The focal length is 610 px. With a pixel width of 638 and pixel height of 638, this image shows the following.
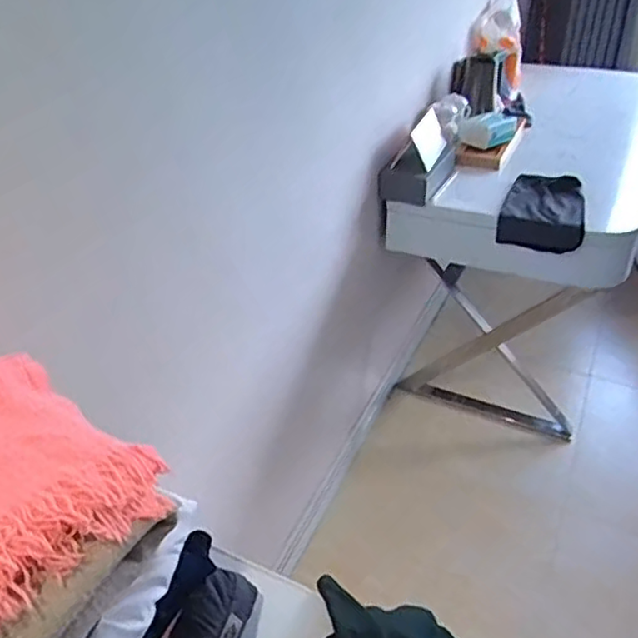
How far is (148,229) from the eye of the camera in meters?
1.81

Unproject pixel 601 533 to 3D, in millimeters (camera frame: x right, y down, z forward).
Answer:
(710, 538, 1533)

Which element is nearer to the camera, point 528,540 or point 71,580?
point 71,580

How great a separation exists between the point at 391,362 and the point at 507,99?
3.241 ft

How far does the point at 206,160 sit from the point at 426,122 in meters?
0.61

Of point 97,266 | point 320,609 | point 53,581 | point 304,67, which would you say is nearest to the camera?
point 53,581

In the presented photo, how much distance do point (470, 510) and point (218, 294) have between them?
3.101 ft

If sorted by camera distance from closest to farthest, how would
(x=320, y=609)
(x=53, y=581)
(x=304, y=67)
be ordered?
(x=53, y=581)
(x=320, y=609)
(x=304, y=67)

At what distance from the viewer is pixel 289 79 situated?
1514 millimetres

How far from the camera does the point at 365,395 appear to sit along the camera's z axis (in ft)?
6.27

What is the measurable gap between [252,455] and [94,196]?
907 millimetres

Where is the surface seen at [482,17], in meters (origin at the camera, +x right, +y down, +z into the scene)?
(0.527, -0.970, 1.968)

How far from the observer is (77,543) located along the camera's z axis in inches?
17.59

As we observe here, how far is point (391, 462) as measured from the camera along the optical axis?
1.82 m

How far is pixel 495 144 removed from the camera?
1685 mm

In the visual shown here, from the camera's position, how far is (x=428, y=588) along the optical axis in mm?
1401

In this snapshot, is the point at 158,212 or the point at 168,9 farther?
the point at 158,212

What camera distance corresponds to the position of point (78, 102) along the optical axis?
174.3cm

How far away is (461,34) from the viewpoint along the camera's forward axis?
1.86 m

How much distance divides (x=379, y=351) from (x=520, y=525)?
0.65 metres

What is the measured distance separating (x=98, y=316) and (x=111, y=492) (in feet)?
4.70

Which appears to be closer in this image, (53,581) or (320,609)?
(53,581)

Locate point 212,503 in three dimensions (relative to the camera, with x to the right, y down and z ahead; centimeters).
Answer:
(-31.3, 54.3, 179.9)
